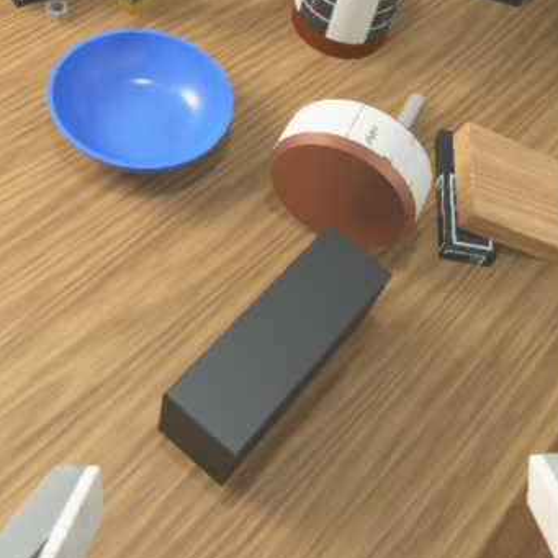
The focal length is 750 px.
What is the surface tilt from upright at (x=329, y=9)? 0°
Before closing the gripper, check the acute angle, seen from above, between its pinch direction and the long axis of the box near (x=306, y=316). 51°
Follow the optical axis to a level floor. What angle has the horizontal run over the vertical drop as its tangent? 29°
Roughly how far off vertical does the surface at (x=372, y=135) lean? 87°
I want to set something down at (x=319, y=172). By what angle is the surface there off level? 90°
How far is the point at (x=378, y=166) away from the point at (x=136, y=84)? 0.176 metres
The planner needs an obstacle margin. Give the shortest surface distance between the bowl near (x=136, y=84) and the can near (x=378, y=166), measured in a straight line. 0.033 metres
